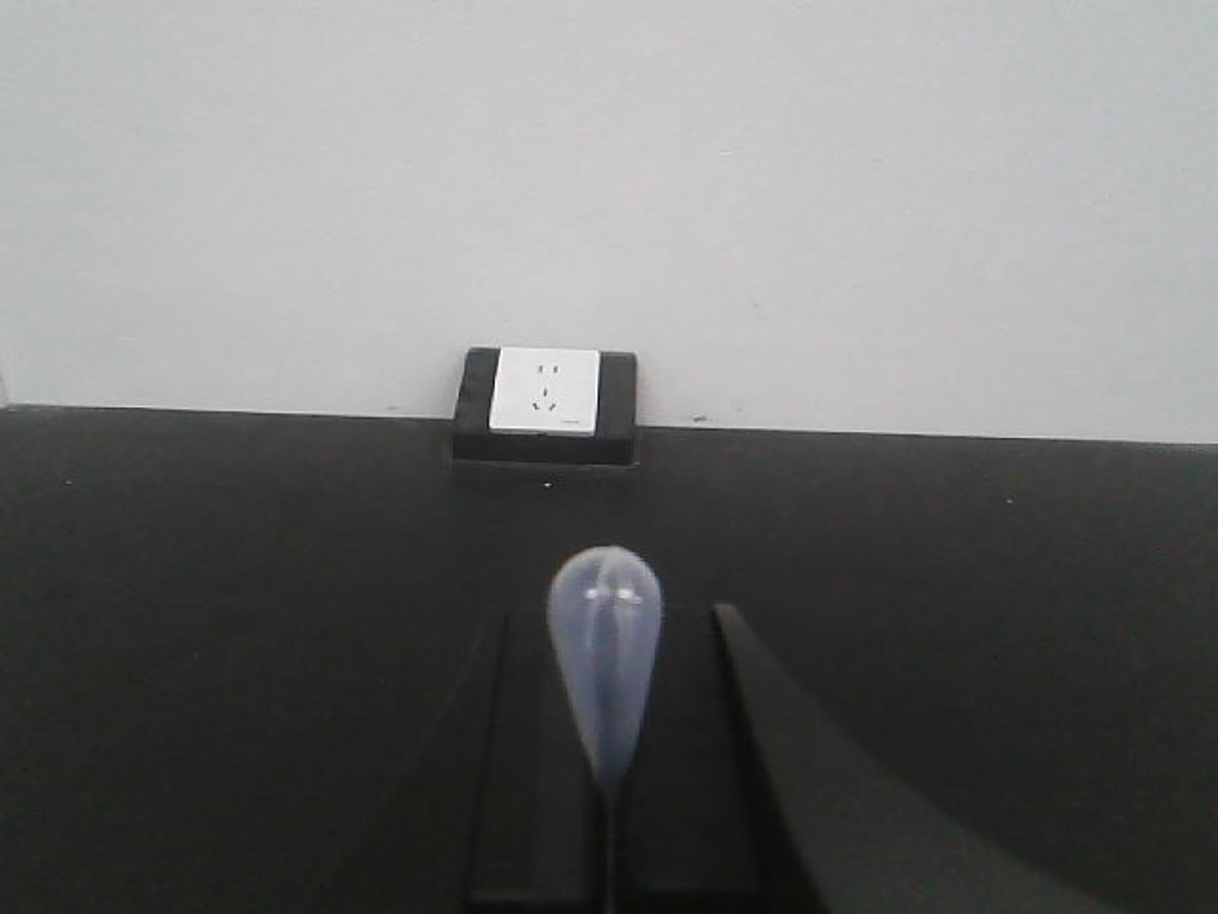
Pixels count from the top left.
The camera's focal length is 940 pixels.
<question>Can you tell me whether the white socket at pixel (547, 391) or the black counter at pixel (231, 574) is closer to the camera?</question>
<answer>The black counter.</answer>
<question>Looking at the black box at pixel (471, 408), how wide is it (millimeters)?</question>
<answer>149 millimeters.</answer>
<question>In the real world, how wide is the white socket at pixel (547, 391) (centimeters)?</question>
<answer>8.5 centimeters.</answer>
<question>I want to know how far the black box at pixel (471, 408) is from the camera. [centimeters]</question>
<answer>77.2 centimeters.</answer>
